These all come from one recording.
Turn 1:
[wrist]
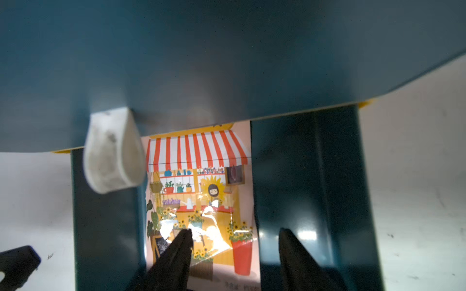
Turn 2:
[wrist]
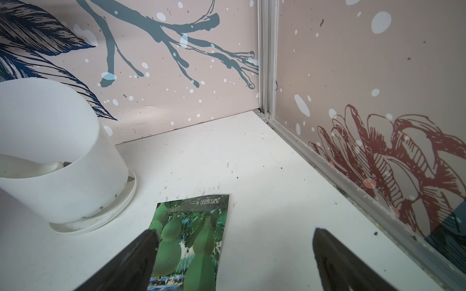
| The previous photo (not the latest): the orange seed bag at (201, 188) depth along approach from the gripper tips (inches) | 2.5 |
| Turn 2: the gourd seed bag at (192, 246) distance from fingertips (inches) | 5.5 |
